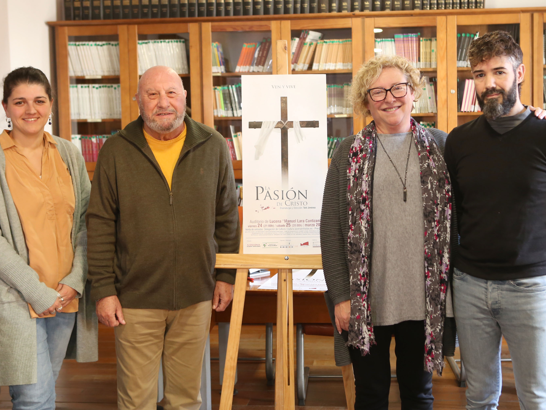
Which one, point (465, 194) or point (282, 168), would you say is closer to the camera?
point (465, 194)

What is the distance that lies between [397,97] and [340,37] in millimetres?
2409

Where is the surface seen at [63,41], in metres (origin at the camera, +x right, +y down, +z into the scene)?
(-1.62, -1.26, 4.05)

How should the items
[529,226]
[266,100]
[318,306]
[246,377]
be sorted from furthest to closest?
[246,377] > [318,306] > [266,100] > [529,226]

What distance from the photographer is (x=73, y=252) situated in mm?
1965

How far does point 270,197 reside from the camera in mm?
2016

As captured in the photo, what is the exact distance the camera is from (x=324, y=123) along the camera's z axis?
6.55ft

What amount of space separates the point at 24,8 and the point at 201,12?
1277 millimetres

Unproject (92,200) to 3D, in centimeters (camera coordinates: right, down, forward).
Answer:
(-64, -2, 186)

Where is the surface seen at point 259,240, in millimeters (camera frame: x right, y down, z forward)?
(-54, 138, 2024)

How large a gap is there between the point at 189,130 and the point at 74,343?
95 centimetres

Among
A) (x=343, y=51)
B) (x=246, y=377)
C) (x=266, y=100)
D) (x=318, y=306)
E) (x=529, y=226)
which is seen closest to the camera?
(x=529, y=226)

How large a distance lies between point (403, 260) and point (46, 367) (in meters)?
1.33

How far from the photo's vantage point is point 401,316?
1695mm

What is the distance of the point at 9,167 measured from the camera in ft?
6.11

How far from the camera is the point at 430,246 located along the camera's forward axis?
5.44 ft

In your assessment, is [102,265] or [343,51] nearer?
[102,265]

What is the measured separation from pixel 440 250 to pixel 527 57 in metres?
2.83

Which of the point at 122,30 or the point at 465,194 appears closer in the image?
the point at 465,194

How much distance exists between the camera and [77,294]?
195 cm

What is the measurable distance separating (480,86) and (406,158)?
1.06 ft

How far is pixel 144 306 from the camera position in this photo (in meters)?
1.86

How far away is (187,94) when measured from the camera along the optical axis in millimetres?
3880
